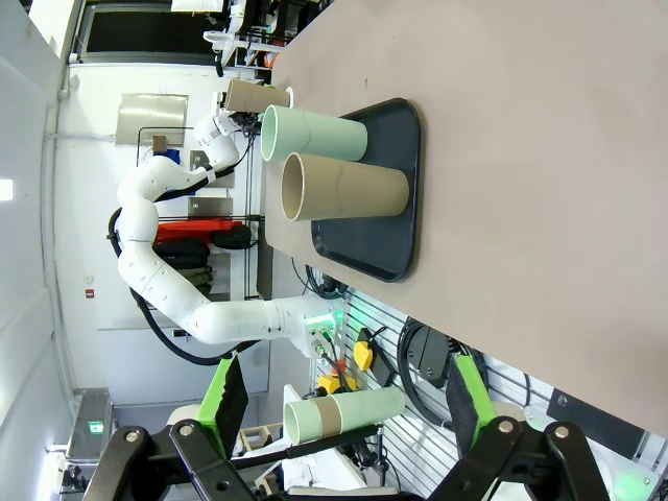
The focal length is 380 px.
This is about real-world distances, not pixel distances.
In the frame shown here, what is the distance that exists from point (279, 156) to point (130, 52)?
173.25 inches

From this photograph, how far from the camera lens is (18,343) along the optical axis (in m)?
2.42

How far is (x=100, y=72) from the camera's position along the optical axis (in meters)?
3.41

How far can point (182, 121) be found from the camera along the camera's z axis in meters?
3.91

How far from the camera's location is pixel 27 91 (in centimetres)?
246.0

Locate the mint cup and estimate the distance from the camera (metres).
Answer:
(313, 133), 0.539 metres

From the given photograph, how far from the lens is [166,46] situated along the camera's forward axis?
12.015 ft

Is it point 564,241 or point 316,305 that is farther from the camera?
point 316,305

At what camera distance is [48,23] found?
8.897 feet

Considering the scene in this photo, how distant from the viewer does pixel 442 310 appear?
0.46 meters

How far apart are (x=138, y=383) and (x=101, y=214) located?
2.04 metres

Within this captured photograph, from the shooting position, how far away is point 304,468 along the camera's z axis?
44.37 inches

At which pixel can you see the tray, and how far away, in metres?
(391, 251), 0.546 metres

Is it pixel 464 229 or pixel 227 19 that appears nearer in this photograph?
pixel 464 229

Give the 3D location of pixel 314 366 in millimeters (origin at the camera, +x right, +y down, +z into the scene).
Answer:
(-59, 306, 1059)

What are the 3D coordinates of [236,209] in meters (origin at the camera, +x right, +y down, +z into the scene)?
(-1.149, -0.597, 4.277)

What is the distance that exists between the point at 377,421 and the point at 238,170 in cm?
392.5

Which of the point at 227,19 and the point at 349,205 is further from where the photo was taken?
the point at 227,19

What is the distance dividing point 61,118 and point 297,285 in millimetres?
3394
